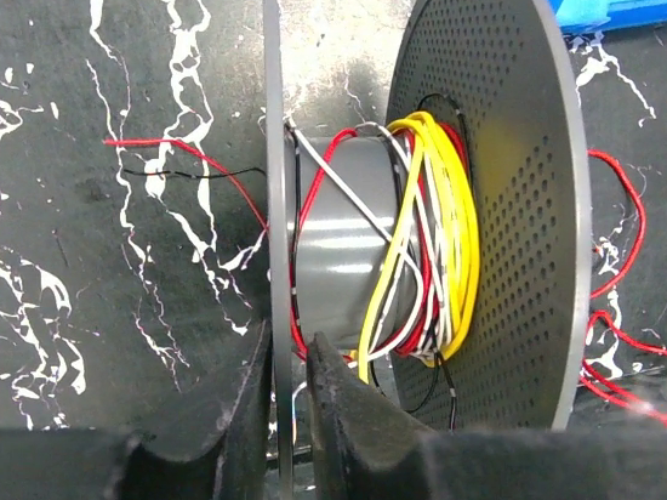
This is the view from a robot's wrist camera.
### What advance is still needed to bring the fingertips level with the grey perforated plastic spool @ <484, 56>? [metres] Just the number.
0.061

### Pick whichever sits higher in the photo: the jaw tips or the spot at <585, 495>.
the jaw tips

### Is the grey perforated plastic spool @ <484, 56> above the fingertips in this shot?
yes

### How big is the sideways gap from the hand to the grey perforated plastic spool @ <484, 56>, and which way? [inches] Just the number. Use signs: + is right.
2.2

